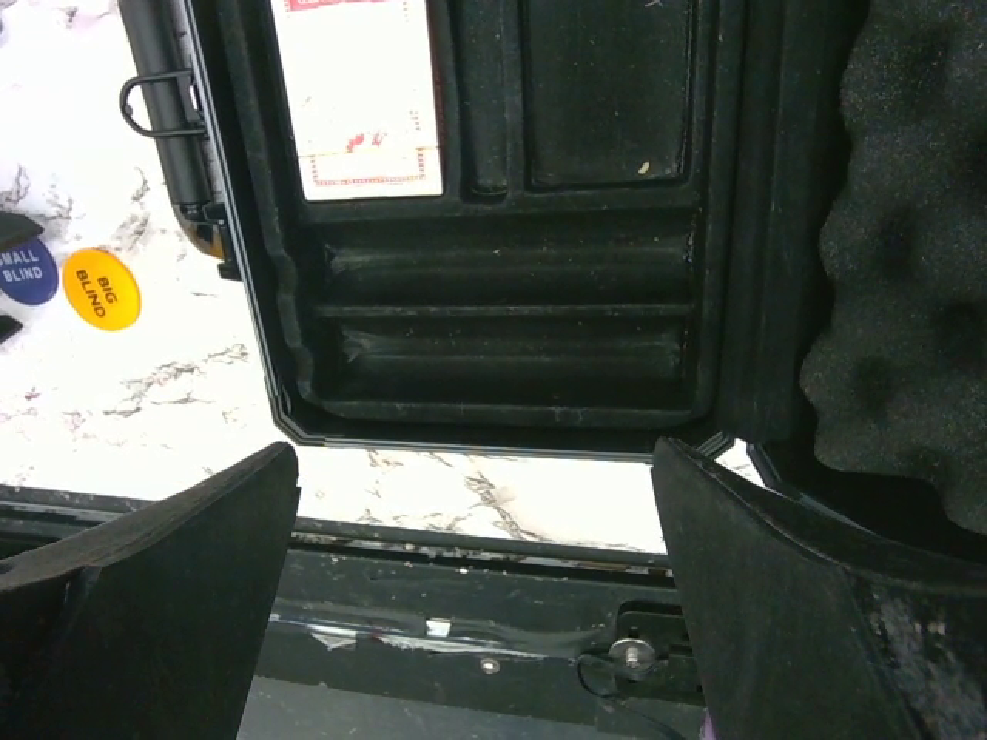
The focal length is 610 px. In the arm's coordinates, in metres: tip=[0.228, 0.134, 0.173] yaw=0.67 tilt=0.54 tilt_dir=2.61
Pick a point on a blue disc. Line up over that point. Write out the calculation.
Blue disc: at (28, 270)
Spot straight below the gripper: (550, 312)
Error right in the image ≈ -0.313 m
Error up in the image ≈ 0.008 m
Image right, in the arm's axes = (cos(yaw), sin(yaw)) = (cos(0.67), sin(0.67)) = (0.784, 0.621)
Image up, in the arm's axes = (-sin(yaw), cos(yaw)) = (-0.621, 0.784)
Move = error right * image right + error up * image up = -0.313 * (0.784, 0.621) + 0.008 * (-0.621, 0.784) = (-0.250, -0.188) m
Goal = tip + move = (0.228, 0.134) + (-0.250, -0.188) = (-0.022, -0.054) m
Length of the move = sqrt((-0.250)^2 + (-0.188)^2) = 0.313 m
Lined up to begin with (within 0.02 m)? 0.313 >= 0.02, so no
